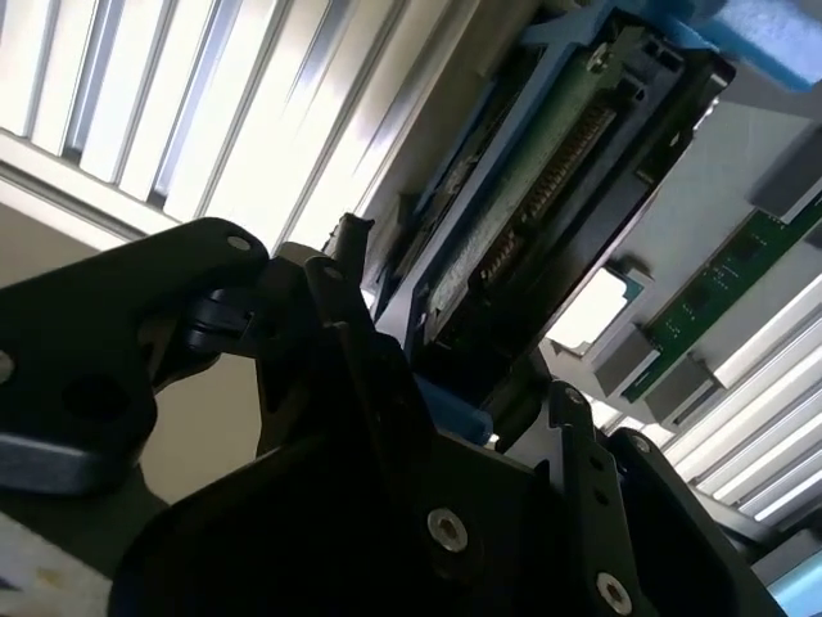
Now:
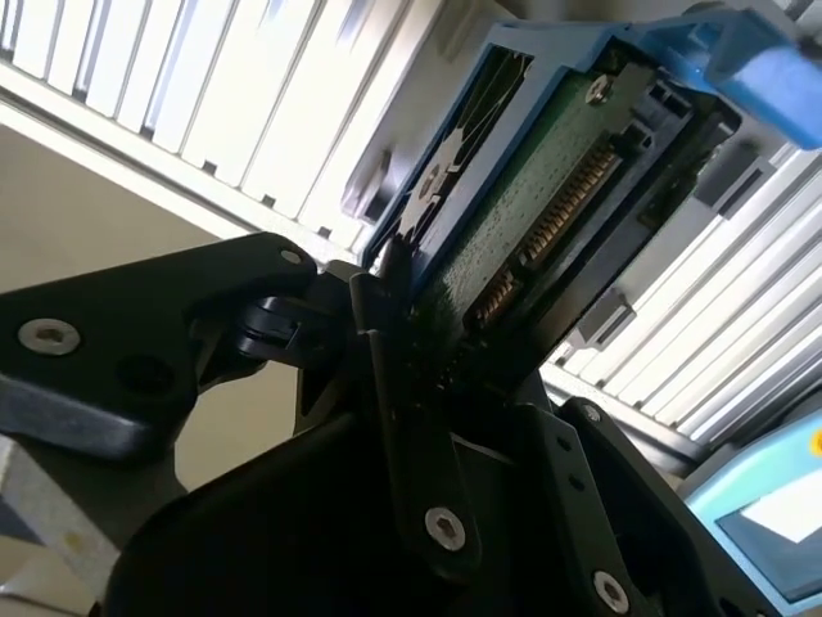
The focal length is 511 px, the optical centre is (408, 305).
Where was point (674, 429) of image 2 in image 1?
[736, 509]
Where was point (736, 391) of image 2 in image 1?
[815, 468]
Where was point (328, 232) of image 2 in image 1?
hidden
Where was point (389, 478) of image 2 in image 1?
on the gripper
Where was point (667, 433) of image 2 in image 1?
[726, 513]
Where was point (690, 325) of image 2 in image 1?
[762, 394]
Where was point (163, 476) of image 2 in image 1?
on the gripper
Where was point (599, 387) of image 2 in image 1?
hidden
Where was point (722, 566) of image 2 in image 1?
on the gripper
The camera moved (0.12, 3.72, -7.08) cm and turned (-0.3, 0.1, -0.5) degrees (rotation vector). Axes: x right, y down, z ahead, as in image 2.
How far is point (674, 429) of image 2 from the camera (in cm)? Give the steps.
In image 1: (736, 509)
Lens distortion: small
With the camera's turn undone = (736, 509) rotated by (0.3, -0.1, 0.5) degrees = (732, 509)
Disparity in y = 509 − 429 = 80 px
Pixels from centre = 509 − 305 = 204 px
Depth = (focal length × move down − pixels from centre × move ahead) / disparity = (511 × 3.72 − 204 × (-7.08)) / 80 = (1900.92 − (-1444.32)) / 80 = 3345.24 / 80 = 41.8 cm
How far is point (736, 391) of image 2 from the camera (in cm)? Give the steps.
In image 1: (815, 468)
Lens distortion: small
With the camera's turn undone = (815, 468) rotated by (0.3, -0.1, 0.5) degrees = (811, 468)
Disparity in y = 468 − 391 = 77 px
Pixels from centre = 468 − 305 = 163 px
Depth = (focal length × move down − pixels from centre × move ahead) / disparity = (511 × 3.72 − 163 × (-7.08)) / 77 = (1900.92 − (-1154.04)) / 77 = 3054.96 / 77 = 39.7 cm
